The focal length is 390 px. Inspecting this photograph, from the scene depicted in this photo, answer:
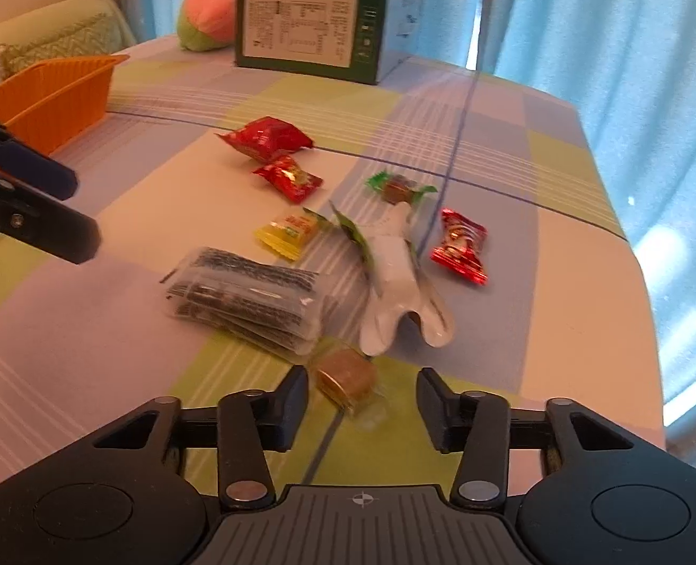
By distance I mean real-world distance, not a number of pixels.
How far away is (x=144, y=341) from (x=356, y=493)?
0.163m

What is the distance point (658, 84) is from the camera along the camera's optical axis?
1.459ft

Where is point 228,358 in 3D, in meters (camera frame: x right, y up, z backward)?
(-0.057, -0.036, -0.181)

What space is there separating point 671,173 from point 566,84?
249mm

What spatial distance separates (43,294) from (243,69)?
0.408 m

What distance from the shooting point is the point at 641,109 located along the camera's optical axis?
494 mm

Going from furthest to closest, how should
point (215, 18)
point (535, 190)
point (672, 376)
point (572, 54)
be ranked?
point (672, 376), point (572, 54), point (215, 18), point (535, 190)

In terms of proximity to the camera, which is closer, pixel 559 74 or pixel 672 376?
pixel 559 74

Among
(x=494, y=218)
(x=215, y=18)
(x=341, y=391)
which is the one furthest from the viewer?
(x=215, y=18)

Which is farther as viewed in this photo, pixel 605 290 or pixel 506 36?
pixel 506 36

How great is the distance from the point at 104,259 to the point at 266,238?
4.25 inches

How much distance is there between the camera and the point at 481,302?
21.7 cm

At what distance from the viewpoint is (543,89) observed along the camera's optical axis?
23.87 inches

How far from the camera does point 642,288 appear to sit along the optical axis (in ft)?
0.778

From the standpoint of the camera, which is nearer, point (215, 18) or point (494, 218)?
point (494, 218)

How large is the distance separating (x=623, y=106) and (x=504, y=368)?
622mm

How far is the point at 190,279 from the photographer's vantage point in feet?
0.608

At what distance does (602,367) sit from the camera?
0.617 feet

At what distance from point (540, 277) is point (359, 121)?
9.07 inches

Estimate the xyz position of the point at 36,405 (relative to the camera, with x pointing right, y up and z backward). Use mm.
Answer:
(-157, -62, -147)

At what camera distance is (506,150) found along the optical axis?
1.161 ft

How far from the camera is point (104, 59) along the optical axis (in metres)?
0.342

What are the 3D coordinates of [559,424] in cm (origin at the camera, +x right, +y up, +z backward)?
(4.5, -3.1, -7.3)
